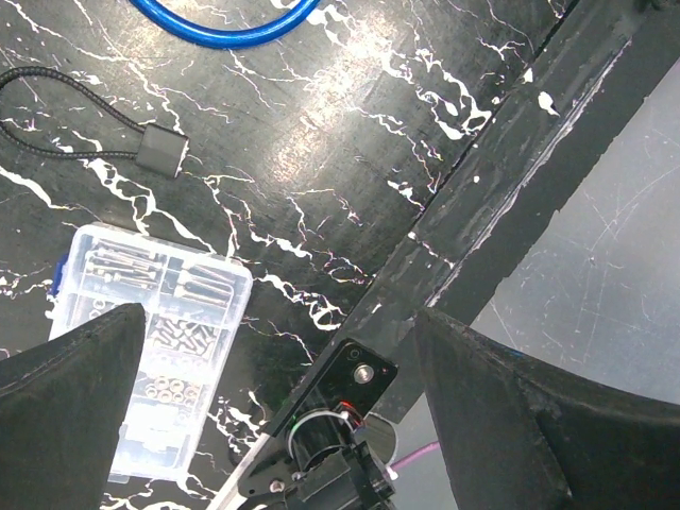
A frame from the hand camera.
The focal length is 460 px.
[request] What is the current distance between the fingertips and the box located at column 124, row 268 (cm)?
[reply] Approximately 22.4 centimetres.
